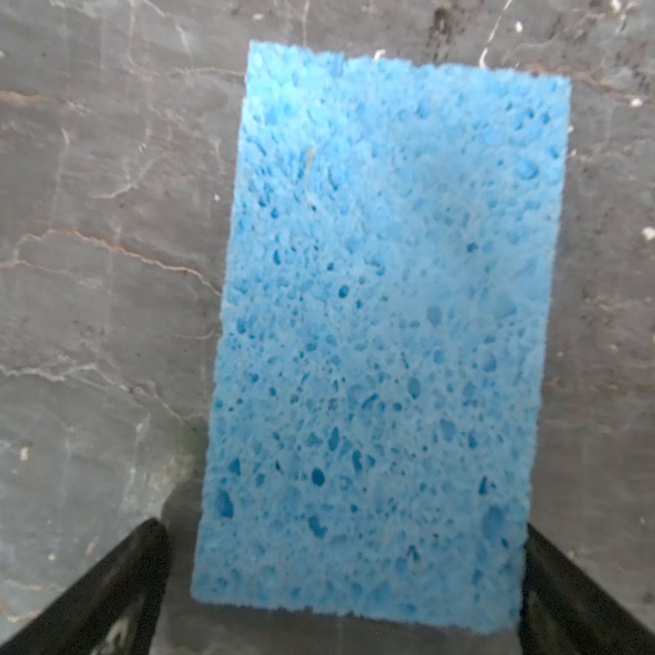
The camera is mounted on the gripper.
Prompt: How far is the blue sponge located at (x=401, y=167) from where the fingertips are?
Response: 8.6 cm

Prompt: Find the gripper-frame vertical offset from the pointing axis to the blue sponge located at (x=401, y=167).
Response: 8.1 cm up

